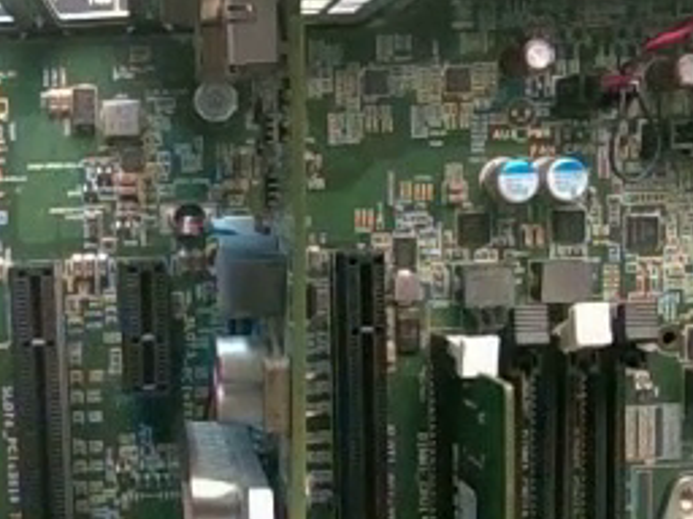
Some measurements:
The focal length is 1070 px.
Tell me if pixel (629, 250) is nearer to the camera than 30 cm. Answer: yes
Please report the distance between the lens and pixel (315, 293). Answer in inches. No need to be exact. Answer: Roughly 8 in from the viewpoint.
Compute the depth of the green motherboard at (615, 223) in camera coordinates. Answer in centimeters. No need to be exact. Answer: Its depth is about 22 cm.
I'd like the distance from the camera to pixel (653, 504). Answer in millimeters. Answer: I'd estimate 225 mm.
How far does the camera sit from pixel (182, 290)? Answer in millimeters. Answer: That's 204 mm.
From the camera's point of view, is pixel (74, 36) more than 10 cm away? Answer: yes
